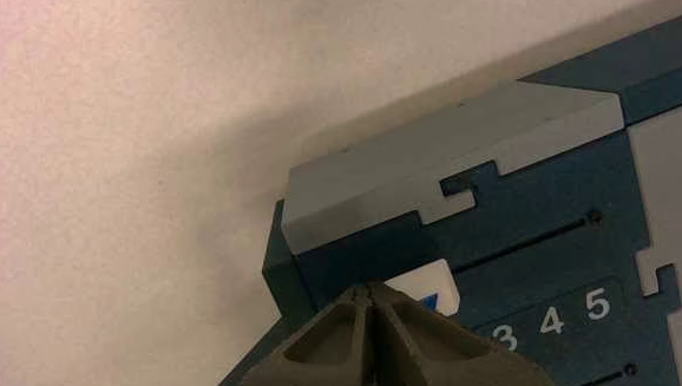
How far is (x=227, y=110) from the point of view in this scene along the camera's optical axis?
0.21m

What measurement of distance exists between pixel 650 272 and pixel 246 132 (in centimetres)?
15.6

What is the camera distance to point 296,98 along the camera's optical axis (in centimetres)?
21.6

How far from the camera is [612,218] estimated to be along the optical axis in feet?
0.48

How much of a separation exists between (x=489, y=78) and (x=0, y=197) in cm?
21.5

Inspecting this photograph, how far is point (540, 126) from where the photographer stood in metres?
0.14

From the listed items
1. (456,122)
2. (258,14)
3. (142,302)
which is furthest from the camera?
(142,302)

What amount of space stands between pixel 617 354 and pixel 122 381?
0.21 m

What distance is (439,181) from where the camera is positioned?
0.459ft

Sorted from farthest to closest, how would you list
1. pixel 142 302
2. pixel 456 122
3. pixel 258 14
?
pixel 142 302 → pixel 258 14 → pixel 456 122

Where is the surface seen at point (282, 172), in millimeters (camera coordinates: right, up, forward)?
(-25, 9, 223)

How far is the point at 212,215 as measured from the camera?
8.88 inches

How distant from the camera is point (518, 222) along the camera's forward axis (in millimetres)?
144

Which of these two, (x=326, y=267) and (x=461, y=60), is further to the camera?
(x=461, y=60)

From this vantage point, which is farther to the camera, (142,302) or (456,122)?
(142,302)

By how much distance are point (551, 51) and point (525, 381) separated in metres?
0.18

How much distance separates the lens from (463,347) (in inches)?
3.66

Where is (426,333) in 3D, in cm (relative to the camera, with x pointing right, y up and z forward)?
(1.7, -2.8, 10.1)

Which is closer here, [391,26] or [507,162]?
[507,162]

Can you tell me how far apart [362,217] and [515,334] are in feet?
0.20

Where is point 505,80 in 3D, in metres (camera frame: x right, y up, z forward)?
(0.070, 0.048, 0.219)

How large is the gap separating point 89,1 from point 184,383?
6.92 inches

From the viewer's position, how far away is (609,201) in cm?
14.5
